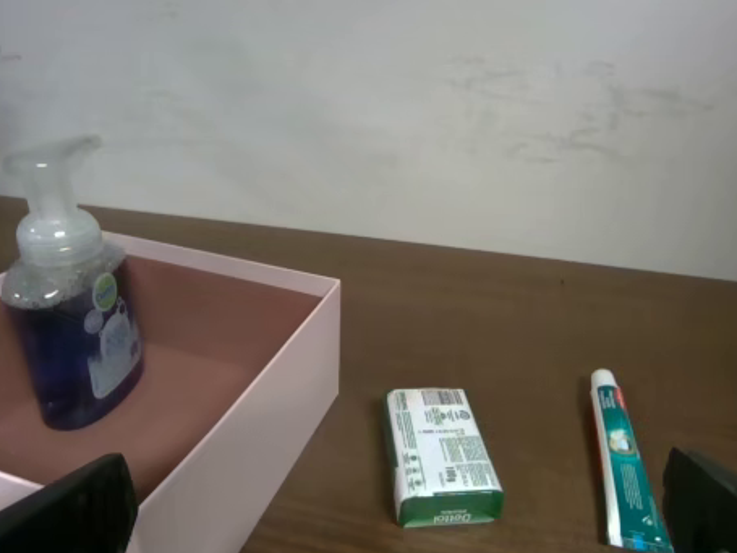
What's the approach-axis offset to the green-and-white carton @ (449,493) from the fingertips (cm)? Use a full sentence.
Along the gripper's pointing direction, the green-and-white carton @ (449,493) lies ahead of the fingertips by 13.4 centimeters.
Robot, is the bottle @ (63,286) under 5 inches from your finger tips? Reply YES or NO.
NO
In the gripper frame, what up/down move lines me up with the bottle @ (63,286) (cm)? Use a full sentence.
For the arm to point straight at the bottle @ (63,286), its up/down shift in the tool frame is 4.9 centimeters down.
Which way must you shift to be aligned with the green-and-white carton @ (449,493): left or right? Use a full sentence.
In this image, the green-and-white carton @ (449,493) sits on the gripper's right.
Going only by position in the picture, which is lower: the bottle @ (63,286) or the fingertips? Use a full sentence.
The fingertips are lower in the picture.
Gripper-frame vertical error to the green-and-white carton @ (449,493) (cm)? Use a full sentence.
The up/down move of the end effector in its own frame that lines it up with the green-and-white carton @ (449,493) is 13.9 centimeters down.
